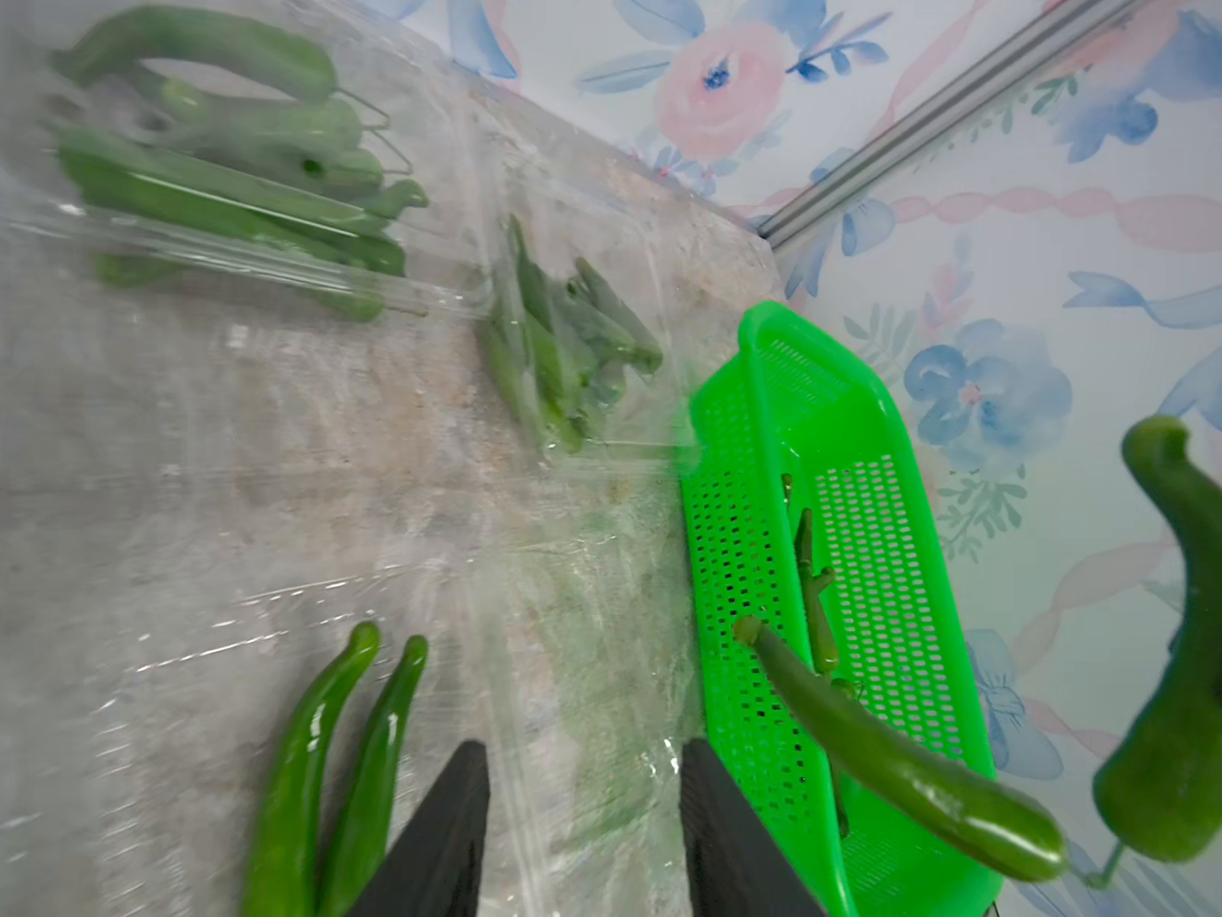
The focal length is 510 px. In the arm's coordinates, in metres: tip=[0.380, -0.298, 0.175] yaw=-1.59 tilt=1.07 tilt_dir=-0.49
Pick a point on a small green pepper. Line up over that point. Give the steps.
Small green pepper: at (360, 842)
Spot straight below the gripper: (335, 735)
Offset right in the picture: about 0.010 m
Offset up in the picture: about -0.033 m
Picture right, in the arm's axes = (cos(yaw), sin(yaw)) = (cos(-1.59), sin(-1.59)) = (-0.019, -1.000)
Picture up, in the arm's axes = (-sin(yaw), cos(yaw)) = (1.000, -0.019)
Move = offset right * picture right + offset up * picture up = 0.010 * (-0.019, -1.000) + (-0.033) * (1.000, -0.019) = (-0.033, -0.009) m
Goal = tip + move = (0.380, -0.298) + (-0.033, -0.009) = (0.347, -0.307) m
Length of the move = sqrt((-0.033)^2 + (-0.009)^2) = 0.034 m
Already lined up (within 0.02 m)? 0.034 >= 0.02, so no
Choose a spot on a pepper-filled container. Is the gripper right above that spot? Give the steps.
Pepper-filled container: at (248, 138)
Spot straight below the gripper: (335, 735)
Offset right in the picture: about -0.087 m
Offset up in the picture: about 0.204 m
Picture right, in the arm's axes = (cos(yaw), sin(yaw)) = (cos(-1.59), sin(-1.59)) = (-0.019, -1.000)
Picture up, in the arm's axes = (-sin(yaw), cos(yaw)) = (1.000, -0.019)
Move = offset right * picture right + offset up * picture up = -0.087 * (-0.019, -1.000) + 0.204 * (1.000, -0.019) = (0.206, 0.083) m
Goal = tip + move = (0.380, -0.298) + (0.206, 0.083) = (0.586, -0.215) m
Length of the move = sqrt(0.206^2 + 0.083^2) = 0.222 m
Lined up (within 0.02 m)? 0.222 >= 0.02, so no
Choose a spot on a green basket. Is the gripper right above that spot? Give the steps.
Green basket: at (793, 412)
Spot straight below the gripper: (335, 735)
Offset right in the picture: about 0.351 m
Offset up in the picture: about 0.251 m
Picture right, in the arm's axes = (cos(yaw), sin(yaw)) = (cos(-1.59), sin(-1.59)) = (-0.019, -1.000)
Picture up, in the arm's axes = (-sin(yaw), cos(yaw)) = (1.000, -0.019)
Move = offset right * picture right + offset up * picture up = 0.351 * (-0.019, -1.000) + 0.251 * (1.000, -0.019) = (0.244, -0.356) m
Goal = tip + move = (0.380, -0.298) + (0.244, -0.356) = (0.624, -0.654) m
Length of the move = sqrt(0.244^2 + (-0.356)^2) = 0.432 m
Lined up (within 0.02 m)? 0.432 >= 0.02, so no
